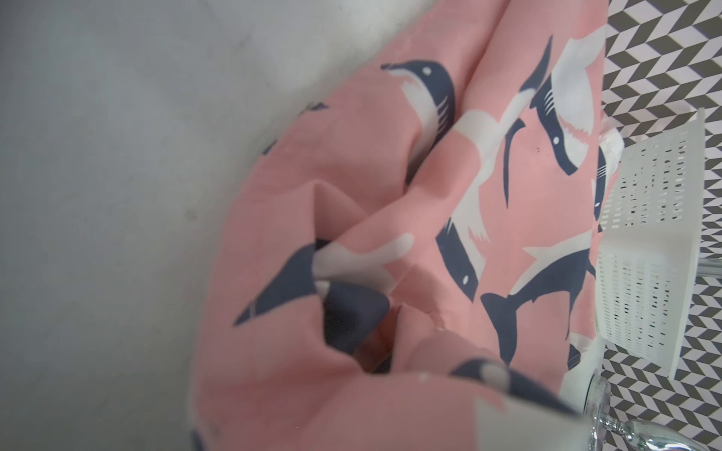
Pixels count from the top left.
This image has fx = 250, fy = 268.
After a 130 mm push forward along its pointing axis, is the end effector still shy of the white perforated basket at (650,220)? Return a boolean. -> true
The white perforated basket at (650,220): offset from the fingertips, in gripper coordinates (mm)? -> right by 347 mm, down by 38 mm, forward by 227 mm
